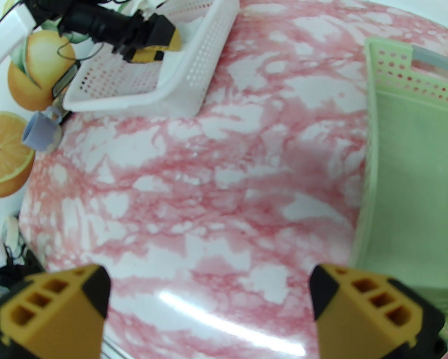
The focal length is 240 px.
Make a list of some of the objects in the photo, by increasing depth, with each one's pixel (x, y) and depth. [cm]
1. white plastic basket: [105, 84]; 37.9 cm
2. light purple mug: [43, 132]; 43.6 cm

